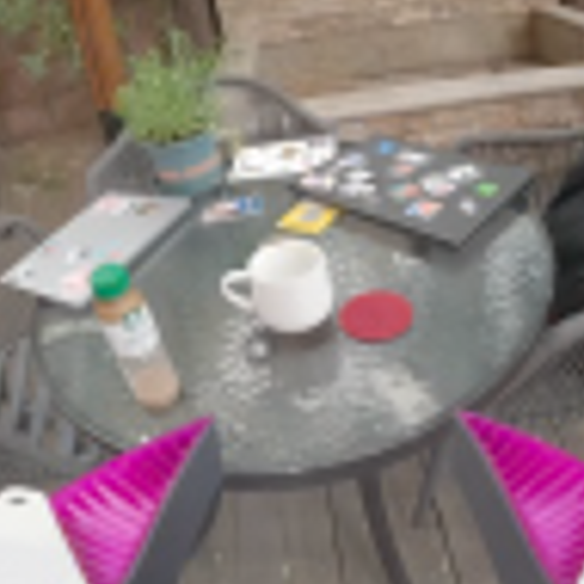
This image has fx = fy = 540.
What distance is the potted plant seen at (175, 113) from the camera at?
Around 93 centimetres

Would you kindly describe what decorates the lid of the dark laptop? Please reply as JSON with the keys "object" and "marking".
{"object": "dark laptop", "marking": "many colourful stickers"}

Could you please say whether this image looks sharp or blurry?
The image looks blurry, with little fine detail visible.

Which is further off, the small bottle seen at (126, 341) or pixel (255, 507)?
Pixel (255, 507)

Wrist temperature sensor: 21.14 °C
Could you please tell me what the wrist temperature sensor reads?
It reads 21.14 °C.

What distance is the pale cup seen at (292, 298) from the camera at?
Around 61 centimetres

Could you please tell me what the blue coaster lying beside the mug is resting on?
The coaster beside the mug is actually red, and it is resting on the round table.

